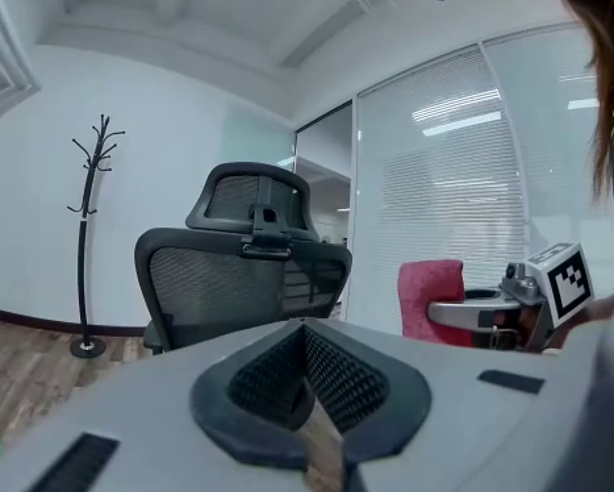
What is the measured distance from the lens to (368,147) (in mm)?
1406

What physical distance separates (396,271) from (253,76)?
2.521 meters

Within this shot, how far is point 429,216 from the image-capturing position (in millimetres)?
1095

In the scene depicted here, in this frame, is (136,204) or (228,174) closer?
(228,174)

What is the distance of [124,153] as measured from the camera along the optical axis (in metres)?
1.106

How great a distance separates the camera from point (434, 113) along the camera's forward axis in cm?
101.0

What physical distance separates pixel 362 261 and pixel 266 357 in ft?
4.731

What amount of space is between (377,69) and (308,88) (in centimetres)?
99.2

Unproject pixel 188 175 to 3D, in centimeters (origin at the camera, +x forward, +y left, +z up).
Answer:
(147.4, 102.7, 58.8)

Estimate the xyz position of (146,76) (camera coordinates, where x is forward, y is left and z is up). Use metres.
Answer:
(1.080, 1.470, 1.496)

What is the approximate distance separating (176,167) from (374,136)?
1664 mm

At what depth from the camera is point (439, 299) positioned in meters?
0.209

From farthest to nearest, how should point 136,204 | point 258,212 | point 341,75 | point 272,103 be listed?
point 272,103 → point 341,75 → point 136,204 → point 258,212

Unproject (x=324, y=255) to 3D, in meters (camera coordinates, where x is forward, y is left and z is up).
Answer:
(0.476, -0.041, -0.024)

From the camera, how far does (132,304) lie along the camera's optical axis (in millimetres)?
1322

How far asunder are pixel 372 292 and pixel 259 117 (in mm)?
2058

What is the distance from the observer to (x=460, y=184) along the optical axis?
94.5cm

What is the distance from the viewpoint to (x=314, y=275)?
1.643ft

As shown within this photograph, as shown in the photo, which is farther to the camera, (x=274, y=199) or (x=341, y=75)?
(x=341, y=75)

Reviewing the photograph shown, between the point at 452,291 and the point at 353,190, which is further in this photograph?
the point at 353,190

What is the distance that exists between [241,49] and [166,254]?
2.762 m

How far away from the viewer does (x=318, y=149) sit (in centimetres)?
194.7

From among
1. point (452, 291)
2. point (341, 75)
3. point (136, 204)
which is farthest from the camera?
point (341, 75)
